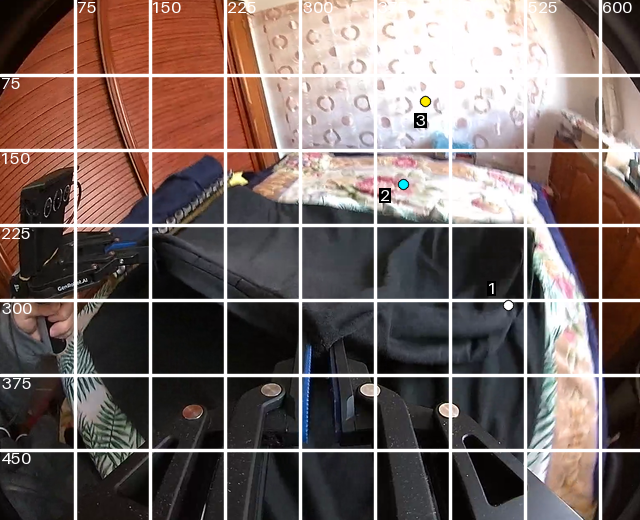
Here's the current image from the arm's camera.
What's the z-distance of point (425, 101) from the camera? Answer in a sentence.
The distance from the camera to point (425, 101) is 5.2 ft.
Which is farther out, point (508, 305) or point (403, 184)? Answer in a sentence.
Of point (508, 305) and point (403, 184), the one sitting further away is point (403, 184).
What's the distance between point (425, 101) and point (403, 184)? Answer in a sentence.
In the real scene, point (425, 101) and point (403, 184) are separated by 3.4 ft, point to point.
